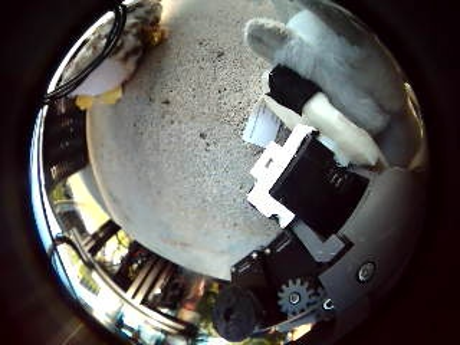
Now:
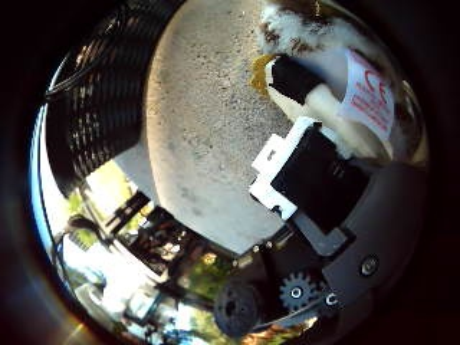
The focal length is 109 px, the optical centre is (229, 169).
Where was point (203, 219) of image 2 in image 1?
[133, 225]
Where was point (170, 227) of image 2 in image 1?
[145, 254]
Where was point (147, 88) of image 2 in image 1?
[86, 123]
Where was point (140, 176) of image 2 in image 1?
[97, 195]
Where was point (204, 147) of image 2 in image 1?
[102, 148]
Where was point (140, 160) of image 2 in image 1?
[92, 179]
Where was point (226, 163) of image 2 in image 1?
[109, 154]
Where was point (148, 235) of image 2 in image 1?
[128, 263]
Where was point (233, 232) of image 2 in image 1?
[156, 236]
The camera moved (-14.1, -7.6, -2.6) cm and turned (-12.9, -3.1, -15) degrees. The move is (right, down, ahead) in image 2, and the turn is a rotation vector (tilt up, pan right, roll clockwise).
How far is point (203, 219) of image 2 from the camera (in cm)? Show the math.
Match in image 1: (133, 225)
Lens distortion: too large to triangulate
Depth by eye ≈ 20.0 cm
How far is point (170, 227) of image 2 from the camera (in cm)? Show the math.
Match in image 1: (145, 254)
Lens distortion: too large to triangulate
Depth by eye ≈ 39.7 cm
